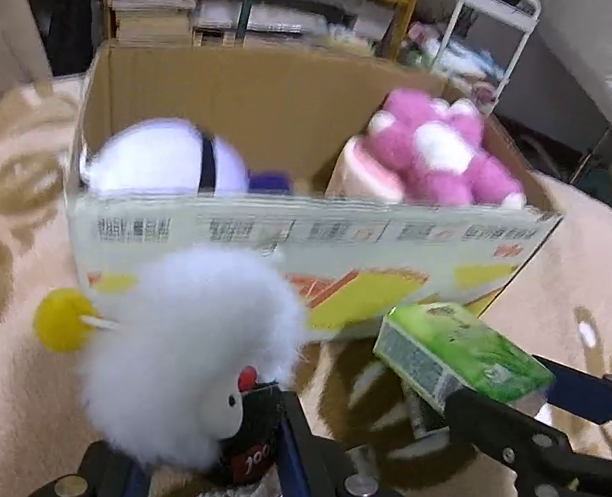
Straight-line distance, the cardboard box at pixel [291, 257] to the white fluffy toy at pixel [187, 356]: 3.9 inches.
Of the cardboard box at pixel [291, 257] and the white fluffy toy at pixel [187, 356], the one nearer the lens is the white fluffy toy.
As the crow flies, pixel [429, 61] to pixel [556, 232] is 23.4 inches.
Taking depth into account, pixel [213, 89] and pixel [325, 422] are 8.2 inches apart.
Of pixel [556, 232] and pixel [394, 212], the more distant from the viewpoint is pixel [556, 232].
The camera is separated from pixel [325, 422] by 8.7 inches.
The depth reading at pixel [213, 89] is 10.1 inches.
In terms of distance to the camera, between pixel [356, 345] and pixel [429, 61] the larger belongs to pixel [429, 61].
